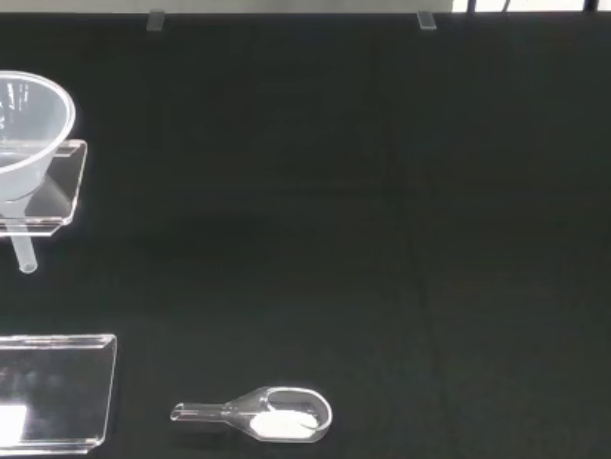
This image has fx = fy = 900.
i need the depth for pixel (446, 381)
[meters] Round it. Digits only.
0.64
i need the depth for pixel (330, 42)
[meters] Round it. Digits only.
1.01
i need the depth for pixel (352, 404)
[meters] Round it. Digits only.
0.62
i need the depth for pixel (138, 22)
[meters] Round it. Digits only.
1.03
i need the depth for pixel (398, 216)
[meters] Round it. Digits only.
0.78
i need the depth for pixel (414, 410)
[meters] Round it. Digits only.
0.62
